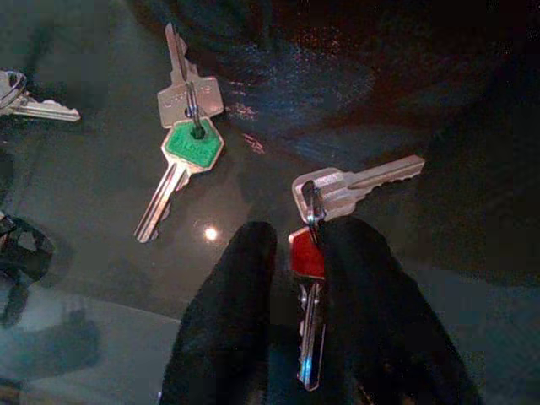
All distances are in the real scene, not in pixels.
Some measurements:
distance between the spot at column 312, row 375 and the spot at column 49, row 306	0.097 metres.
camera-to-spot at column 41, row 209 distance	0.133 metres.
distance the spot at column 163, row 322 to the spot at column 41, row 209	0.067 metres.
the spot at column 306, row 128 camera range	0.129 metres.
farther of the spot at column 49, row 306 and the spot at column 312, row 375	The spot at column 49, row 306.
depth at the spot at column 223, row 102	0.129 metres.
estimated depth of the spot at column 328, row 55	0.119 metres.
